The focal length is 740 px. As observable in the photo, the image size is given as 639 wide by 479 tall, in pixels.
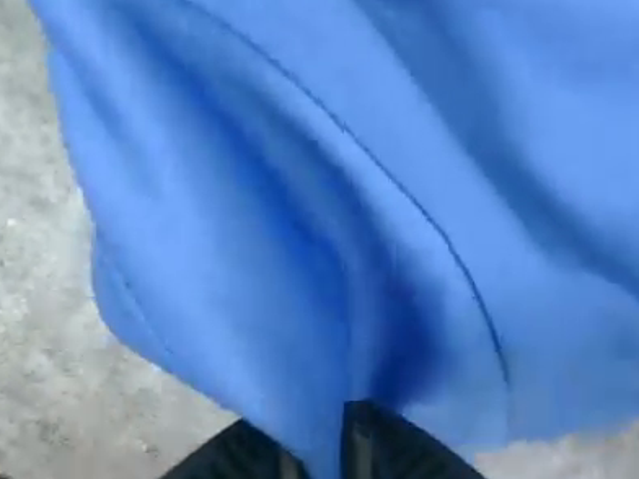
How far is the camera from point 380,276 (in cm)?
14.3

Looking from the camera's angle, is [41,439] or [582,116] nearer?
[582,116]

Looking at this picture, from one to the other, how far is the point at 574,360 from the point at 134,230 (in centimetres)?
8.8

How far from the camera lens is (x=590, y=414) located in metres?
0.152

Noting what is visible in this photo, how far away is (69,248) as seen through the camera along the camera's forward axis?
0.155 metres

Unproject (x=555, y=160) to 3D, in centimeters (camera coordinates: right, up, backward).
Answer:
(4.3, 1.4, -13.4)

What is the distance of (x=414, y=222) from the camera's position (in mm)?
138

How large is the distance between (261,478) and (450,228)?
5.8cm

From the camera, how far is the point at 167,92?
4.92 inches

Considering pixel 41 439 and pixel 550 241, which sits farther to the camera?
pixel 41 439

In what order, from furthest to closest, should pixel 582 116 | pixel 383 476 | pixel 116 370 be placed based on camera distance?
pixel 116 370, pixel 582 116, pixel 383 476

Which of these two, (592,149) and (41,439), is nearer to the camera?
(592,149)

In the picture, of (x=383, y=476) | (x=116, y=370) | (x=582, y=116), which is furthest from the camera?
(x=116, y=370)

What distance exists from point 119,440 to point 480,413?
8.3 cm

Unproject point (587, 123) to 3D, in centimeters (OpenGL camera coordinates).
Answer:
(4.8, 2.1, -13.2)

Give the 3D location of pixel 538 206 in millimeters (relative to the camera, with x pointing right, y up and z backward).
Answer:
(41, 6, -137)

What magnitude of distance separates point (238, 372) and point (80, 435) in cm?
6.7

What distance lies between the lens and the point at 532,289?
0.140 m

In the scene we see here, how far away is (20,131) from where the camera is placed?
0.147m

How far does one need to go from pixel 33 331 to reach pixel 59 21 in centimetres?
7.1

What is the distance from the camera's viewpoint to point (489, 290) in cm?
14.1

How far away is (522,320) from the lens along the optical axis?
14.2 cm
